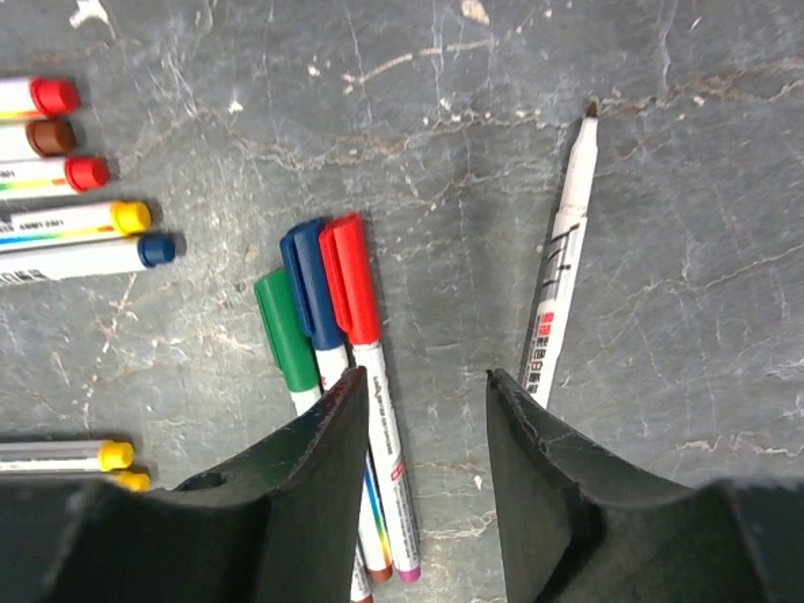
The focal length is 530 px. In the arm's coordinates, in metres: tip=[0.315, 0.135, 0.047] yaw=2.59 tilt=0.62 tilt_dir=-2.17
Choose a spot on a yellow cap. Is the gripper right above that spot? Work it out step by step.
Yellow cap: pixel (130, 216)
Going straight down, the gripper lands at: (424, 345)
Gap right in the image ≈ -0.089 m
Gap up in the image ≈ 0.046 m
Image right, in the arm's axes = (cos(yaw), sin(yaw)) = (cos(2.59), sin(2.59)) = (-0.852, 0.524)
Image up, in the arm's axes = (-sin(yaw), cos(yaw)) = (-0.524, -0.852)
Move = gap right × image right + gap up × image up = -0.089 × (-0.852, 0.524) + 0.046 × (-0.524, -0.852) = (0.052, -0.086) m
New position = tip + move = (0.315, 0.135) + (0.052, -0.086) = (0.367, 0.049) m
Length of the move = √(0.052² + (-0.086)²) = 0.100 m
Lined up (within 0.02 m)? 0.100 ≥ 0.02, so no
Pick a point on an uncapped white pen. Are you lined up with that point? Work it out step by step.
Uncapped white pen: pixel (559, 278)
Going straight down, the gripper lands at: (424, 345)
Gap right in the image ≈ 0.043 m
Gap up in the image ≈ 0.025 m
Image right, in the arm's axes = (cos(yaw), sin(yaw)) = (cos(2.59), sin(2.59)) = (-0.852, 0.524)
Image up, in the arm's axes = (-sin(yaw), cos(yaw)) = (-0.524, -0.852)
Move = gap right × image right + gap up × image up = 0.043 × (-0.852, 0.524) + 0.025 × (-0.524, -0.852) = (-0.050, 0.001) m
New position = tip + move = (0.315, 0.135) + (-0.050, 0.001) = (0.265, 0.136) m
Length of the move = √((-0.050)² + 0.001²) = 0.050 m
Lined up (within 0.02 m)? 0.050 ≥ 0.02, so no
